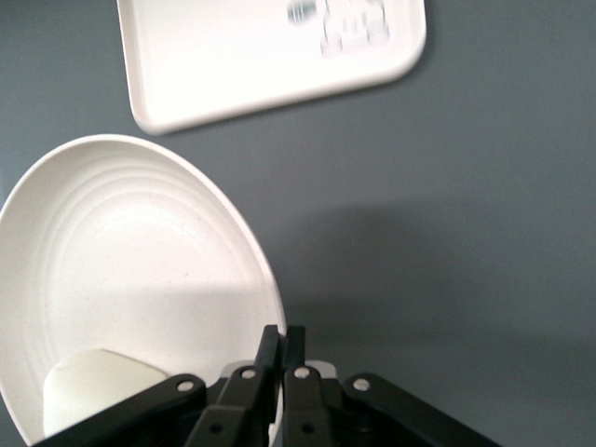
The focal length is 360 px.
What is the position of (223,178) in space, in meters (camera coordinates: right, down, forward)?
(-0.076, -0.047, 0.360)

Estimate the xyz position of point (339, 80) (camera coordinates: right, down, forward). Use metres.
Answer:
(0.033, -0.124, 0.308)

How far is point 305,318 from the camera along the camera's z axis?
342mm

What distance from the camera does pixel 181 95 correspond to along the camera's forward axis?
1.203 feet

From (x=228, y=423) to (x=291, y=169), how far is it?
10.46 inches

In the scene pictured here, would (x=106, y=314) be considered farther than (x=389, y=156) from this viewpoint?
No

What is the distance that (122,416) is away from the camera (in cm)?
9.9

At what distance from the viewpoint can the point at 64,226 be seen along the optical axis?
0.618 ft

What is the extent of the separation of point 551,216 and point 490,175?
5.3 centimetres

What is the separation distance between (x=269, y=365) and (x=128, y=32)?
39.6 centimetres

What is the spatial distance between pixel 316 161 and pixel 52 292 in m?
0.221

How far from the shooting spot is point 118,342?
0.187 meters

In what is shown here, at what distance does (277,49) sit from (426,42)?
13.0cm

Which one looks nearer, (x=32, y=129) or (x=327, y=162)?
(x=327, y=162)

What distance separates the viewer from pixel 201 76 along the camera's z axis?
1.168ft

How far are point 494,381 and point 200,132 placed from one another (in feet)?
1.145

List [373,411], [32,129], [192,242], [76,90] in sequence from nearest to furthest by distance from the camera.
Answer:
1. [373,411]
2. [192,242]
3. [76,90]
4. [32,129]

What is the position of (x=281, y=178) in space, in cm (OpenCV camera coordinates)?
(-1.8, -4.4, 33.9)

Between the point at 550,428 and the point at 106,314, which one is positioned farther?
the point at 550,428

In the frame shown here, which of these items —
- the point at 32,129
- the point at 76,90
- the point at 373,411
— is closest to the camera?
the point at 373,411

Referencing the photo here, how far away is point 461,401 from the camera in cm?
30.0

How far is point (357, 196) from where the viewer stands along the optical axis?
31.6 centimetres

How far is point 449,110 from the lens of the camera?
0.937 feet
